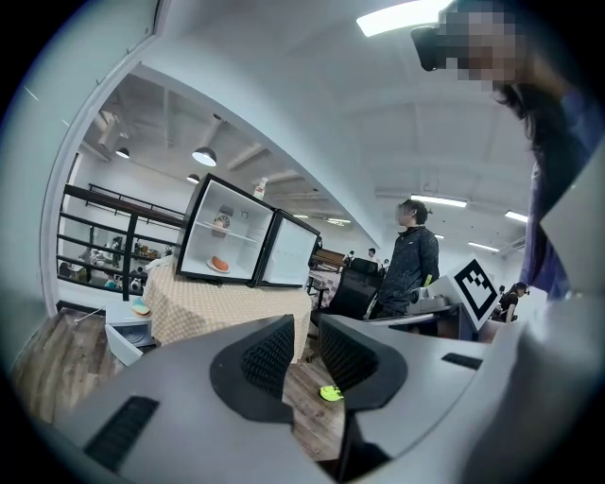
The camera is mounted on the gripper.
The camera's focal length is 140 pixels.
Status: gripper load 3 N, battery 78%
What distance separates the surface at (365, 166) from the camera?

I'd estimate 323 centimetres.

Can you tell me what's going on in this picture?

A gripper's dark jaws point into a bright indoor workspace, where a small black and white fridge stands on a cloth-covered table and people are standing around.

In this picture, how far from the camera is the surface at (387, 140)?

Maybe 230 centimetres.

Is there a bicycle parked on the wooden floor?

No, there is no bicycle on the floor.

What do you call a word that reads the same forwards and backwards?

A word that reads the same in both directions is called a palindrome.

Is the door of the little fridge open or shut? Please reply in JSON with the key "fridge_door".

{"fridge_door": "open"}

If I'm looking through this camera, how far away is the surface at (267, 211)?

Approximately 81 centimetres.

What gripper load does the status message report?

3 N

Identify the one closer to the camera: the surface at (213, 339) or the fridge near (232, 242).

the surface at (213, 339)

